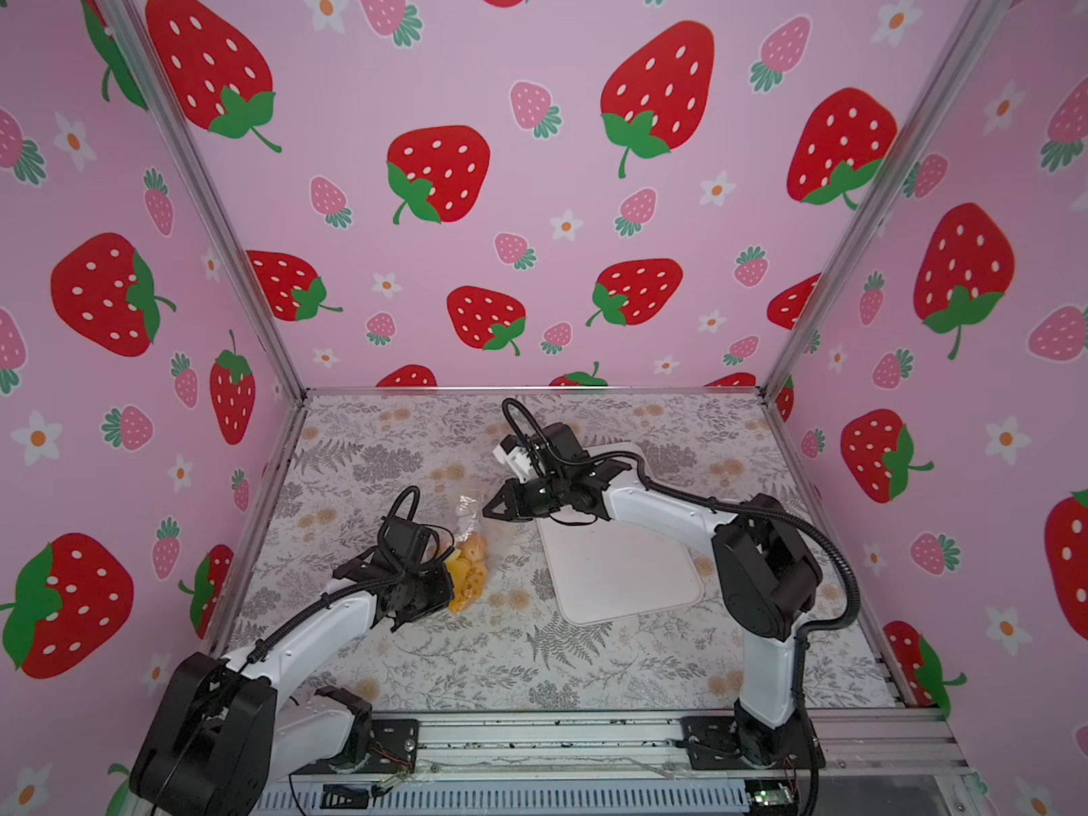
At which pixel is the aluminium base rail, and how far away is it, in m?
(877, 762), 0.744 m
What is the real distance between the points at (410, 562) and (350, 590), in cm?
14.1
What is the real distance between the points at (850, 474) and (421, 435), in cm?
90.2
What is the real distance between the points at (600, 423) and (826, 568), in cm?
53.5
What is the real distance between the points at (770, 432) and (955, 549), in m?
0.459
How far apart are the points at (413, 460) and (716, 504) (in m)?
0.711
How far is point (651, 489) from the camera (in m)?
0.626
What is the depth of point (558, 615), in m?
0.885
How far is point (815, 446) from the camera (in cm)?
110.0
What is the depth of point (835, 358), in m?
1.036
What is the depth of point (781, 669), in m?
0.578
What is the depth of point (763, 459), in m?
1.111
